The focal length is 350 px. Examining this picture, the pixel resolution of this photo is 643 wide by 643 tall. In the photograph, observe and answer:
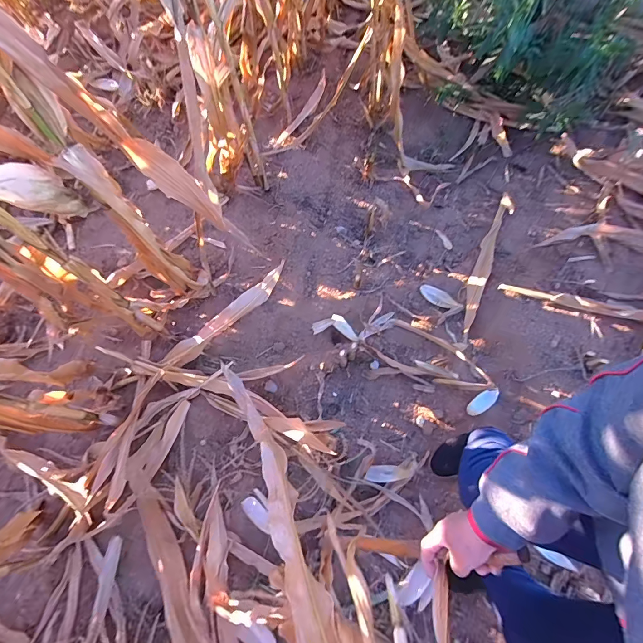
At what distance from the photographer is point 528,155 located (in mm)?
1578

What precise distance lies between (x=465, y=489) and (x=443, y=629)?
295mm

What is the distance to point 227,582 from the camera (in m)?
1.00

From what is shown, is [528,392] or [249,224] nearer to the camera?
[528,392]

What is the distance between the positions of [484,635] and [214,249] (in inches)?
59.02

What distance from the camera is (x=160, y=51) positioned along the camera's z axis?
1962 mm

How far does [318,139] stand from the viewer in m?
1.72

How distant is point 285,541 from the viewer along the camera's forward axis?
0.67 m

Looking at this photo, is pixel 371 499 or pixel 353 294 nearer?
pixel 371 499

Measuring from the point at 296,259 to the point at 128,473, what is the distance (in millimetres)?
934

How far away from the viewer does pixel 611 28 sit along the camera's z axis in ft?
4.94

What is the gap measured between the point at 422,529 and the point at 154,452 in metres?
0.86

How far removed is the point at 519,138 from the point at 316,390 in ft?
4.72

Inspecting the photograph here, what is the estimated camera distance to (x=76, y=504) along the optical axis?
102.7 centimetres

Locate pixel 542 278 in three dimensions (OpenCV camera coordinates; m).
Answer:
(0.786, -0.154, 1.279)

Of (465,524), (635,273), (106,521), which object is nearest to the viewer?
(465,524)

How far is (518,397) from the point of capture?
1.15 m

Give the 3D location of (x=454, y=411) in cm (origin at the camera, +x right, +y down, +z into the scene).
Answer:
(42.0, 28.6, 113.6)

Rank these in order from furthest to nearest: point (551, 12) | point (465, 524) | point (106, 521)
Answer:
point (551, 12) → point (106, 521) → point (465, 524)

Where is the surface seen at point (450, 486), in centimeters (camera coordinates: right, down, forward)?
(38.3, 49.2, 107.5)

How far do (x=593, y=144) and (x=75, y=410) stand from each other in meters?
2.15

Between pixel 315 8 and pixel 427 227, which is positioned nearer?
pixel 427 227

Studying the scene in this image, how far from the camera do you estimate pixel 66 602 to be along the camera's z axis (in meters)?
1.05
